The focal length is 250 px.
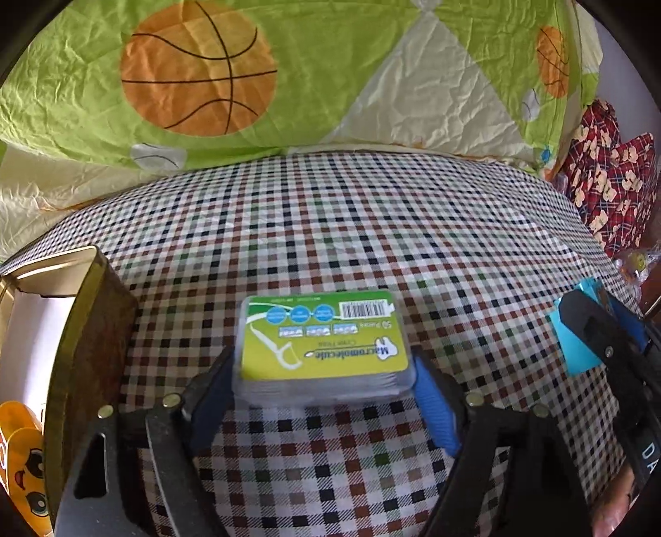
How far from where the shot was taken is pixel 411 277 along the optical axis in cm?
16.3

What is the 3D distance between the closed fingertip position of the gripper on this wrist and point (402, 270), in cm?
7.8

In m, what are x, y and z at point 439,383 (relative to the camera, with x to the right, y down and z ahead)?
(0.043, 0.037, 0.081)

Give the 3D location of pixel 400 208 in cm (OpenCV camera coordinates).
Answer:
(7.0, -6.7, 21.4)

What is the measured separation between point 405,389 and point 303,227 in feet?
0.459

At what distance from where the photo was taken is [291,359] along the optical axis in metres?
0.099

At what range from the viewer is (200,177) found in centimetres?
24.5

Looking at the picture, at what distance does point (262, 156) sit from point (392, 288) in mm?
214

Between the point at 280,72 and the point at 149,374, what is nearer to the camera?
the point at 149,374

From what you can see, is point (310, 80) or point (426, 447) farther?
point (310, 80)

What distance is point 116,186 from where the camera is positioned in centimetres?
22.0

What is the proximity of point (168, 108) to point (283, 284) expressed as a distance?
208mm

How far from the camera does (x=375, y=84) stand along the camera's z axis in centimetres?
20.5

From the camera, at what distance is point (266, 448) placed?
0.095 meters

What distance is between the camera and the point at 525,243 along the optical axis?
7.87 inches

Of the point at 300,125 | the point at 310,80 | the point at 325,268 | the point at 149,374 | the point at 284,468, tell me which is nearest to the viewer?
the point at 284,468

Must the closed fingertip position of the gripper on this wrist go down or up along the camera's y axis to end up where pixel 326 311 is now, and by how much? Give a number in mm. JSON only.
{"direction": "up", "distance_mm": 22}

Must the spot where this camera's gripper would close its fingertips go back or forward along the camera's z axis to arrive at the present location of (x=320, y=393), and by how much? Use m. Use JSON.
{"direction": "back", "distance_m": 0.038}

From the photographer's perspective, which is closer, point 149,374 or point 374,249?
point 149,374

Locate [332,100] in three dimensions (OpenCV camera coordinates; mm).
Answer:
(10, -189, 212)

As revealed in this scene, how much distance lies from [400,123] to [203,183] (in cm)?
23.9

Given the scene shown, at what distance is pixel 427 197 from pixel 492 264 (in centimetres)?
9.5

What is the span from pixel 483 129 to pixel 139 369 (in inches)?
18.38

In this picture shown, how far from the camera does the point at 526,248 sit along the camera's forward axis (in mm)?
195

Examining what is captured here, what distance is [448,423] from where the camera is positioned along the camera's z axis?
6.5cm

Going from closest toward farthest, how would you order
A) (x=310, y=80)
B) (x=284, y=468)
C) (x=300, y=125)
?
(x=284, y=468) → (x=310, y=80) → (x=300, y=125)

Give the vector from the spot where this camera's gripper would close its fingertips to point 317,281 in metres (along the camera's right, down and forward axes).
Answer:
(-0.004, -0.035, 0.028)
